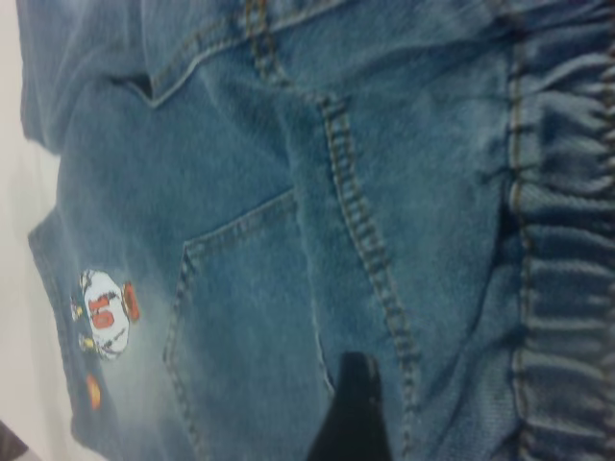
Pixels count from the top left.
Question: Quick one: depth of the surface at (x=347, y=140), in mm? Number only.
Answer: 193

Question: Quick one: depth of the surface at (x=204, y=341), in mm? Number only.
Answer: 290

Question: Quick one: depth of the surface at (x=364, y=146), in mm? Number only.
Answer: 190

Question: Quick one: depth of the surface at (x=71, y=68), in mm? Number only.
Answer: 374

